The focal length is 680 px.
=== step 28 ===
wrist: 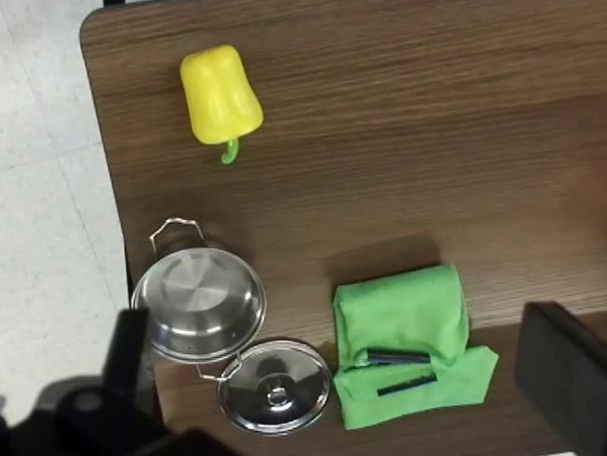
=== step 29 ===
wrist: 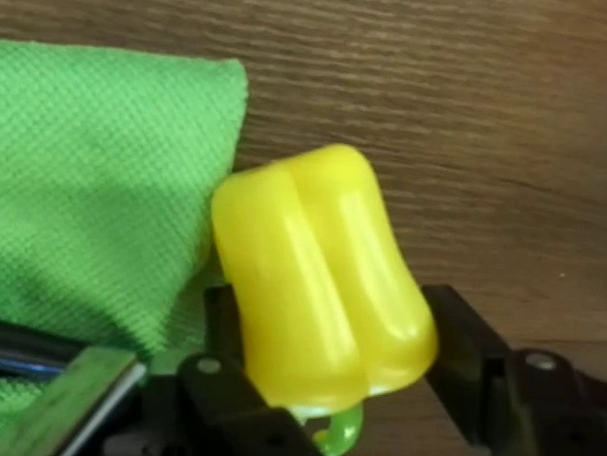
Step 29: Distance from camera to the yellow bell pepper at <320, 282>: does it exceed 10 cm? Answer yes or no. yes
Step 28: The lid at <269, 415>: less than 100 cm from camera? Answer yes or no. yes
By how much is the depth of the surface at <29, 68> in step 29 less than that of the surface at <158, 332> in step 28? 38.2 cm
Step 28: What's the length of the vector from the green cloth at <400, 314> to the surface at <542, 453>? ~23.3 cm
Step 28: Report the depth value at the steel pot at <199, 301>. ~53.4 cm
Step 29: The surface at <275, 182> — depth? ~15.8 cm
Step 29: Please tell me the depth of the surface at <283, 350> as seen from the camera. ~14.6 cm
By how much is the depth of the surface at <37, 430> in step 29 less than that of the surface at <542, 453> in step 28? 56.2 cm
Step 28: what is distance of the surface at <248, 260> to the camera ~53.4 cm
